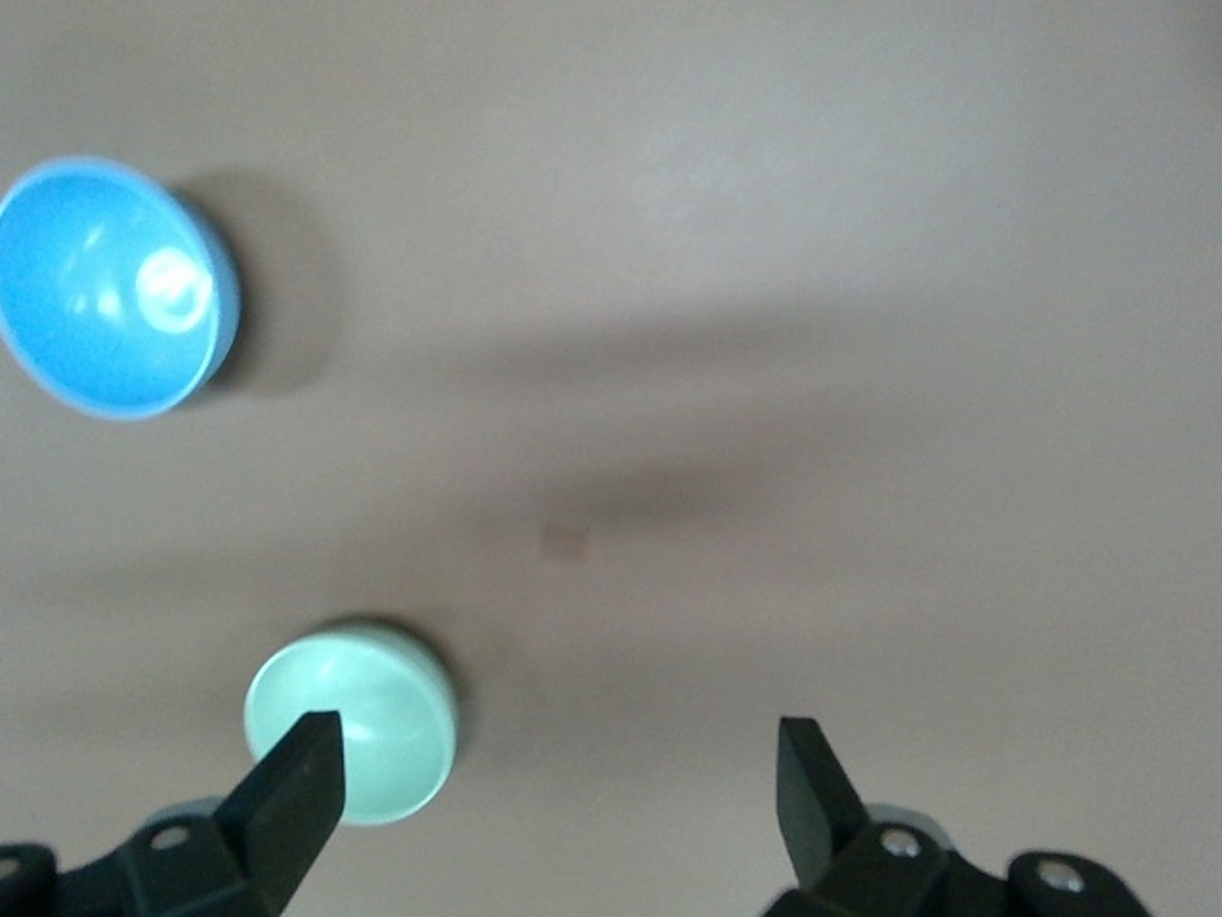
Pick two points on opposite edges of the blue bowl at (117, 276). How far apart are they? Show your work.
True size: about 13.3 cm
Opposite edges: (119, 165), (119, 419)
Size in the image = 419 - 165 = 254 px
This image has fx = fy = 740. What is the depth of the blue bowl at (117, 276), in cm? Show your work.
Distance from the camera = focal length * true size / size in the image = 740 * 13.3 / 254 = 38.7 cm
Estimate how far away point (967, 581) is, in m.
0.445
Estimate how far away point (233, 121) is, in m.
0.416
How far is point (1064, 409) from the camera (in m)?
0.410
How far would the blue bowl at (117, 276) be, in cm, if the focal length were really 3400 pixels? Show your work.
Distance from the camera = focal length * true size / size in the image = 3400 * 13.3 / 254 = 178.0 cm
